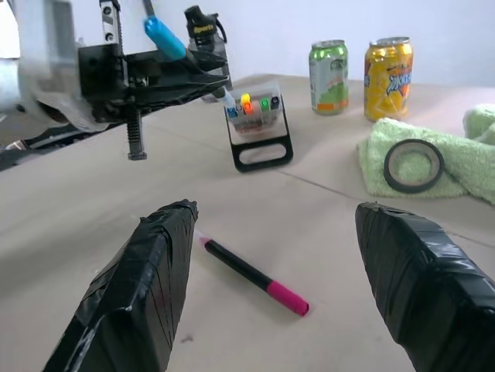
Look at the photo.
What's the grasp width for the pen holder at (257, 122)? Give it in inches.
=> Edge to edge, the pen holder at (257, 122) spans 3.1 inches.
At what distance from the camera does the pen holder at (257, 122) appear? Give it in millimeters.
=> The pen holder at (257, 122) lies at roughly 397 millimeters from the camera.
